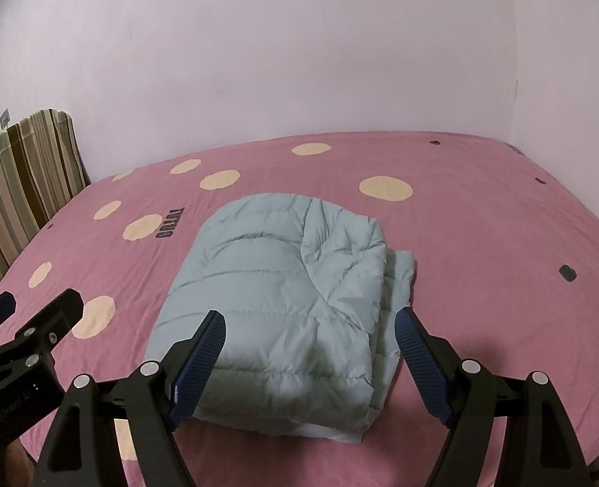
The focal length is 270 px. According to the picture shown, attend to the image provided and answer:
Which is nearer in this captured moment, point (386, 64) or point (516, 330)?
point (516, 330)

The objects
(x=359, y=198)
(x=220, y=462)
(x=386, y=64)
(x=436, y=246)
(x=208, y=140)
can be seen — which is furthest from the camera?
(x=208, y=140)

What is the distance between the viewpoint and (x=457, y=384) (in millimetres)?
67

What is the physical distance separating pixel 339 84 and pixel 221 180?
521mm

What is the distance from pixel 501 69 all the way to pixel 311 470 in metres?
1.27

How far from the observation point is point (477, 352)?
224 millimetres

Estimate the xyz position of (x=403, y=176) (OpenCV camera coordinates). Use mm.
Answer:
(234, -152, 560)

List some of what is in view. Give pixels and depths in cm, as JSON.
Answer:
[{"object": "pink spotted bedsheet", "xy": [502, 258], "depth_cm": 32.0}, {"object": "light blue quilted jacket", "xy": [281, 301], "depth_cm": 25.1}]

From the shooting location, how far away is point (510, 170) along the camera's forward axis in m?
0.56

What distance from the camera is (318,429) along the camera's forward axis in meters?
0.18

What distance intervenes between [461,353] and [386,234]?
223 mm

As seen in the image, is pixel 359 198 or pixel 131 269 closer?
pixel 131 269

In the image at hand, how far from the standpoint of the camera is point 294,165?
26.63 inches

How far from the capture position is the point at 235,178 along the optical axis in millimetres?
654

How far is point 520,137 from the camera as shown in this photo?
72.6 centimetres

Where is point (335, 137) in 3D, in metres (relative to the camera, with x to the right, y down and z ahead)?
(0.116, -0.355, 0.833)

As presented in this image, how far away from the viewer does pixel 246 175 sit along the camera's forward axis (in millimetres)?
657

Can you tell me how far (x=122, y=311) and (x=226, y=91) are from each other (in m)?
0.79
